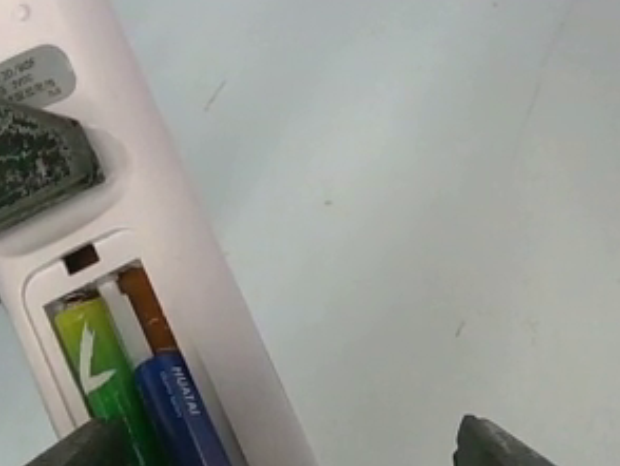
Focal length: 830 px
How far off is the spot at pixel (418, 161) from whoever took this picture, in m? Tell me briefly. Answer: The spot at pixel (418, 161) sits 0.514 meters from the camera.
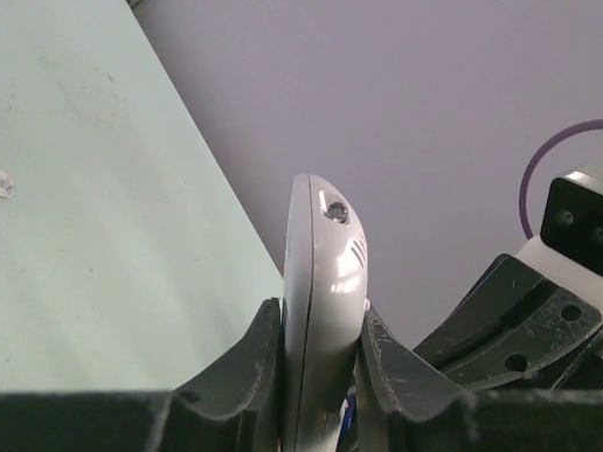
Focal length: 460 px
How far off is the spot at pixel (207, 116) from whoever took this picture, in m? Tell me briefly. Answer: The spot at pixel (207, 116) sits 0.904 meters from the camera.
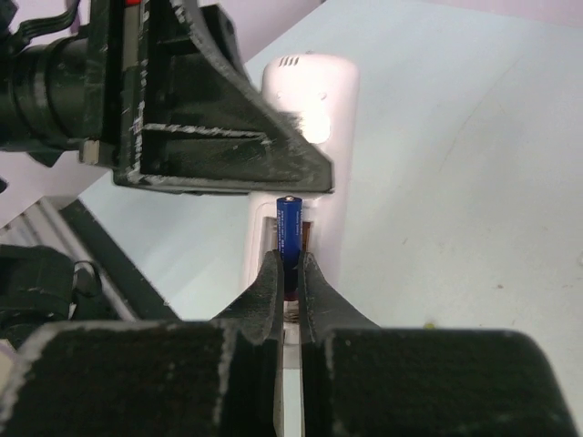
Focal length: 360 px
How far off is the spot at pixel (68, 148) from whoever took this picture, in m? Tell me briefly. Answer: The spot at pixel (68, 148) sits 0.194 meters from the camera.
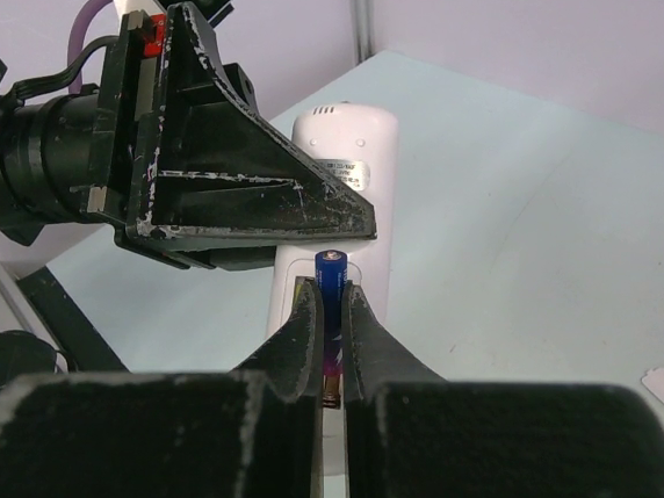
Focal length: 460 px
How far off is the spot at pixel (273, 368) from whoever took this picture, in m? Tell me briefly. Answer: The spot at pixel (273, 368) sits 0.082 meters from the camera.
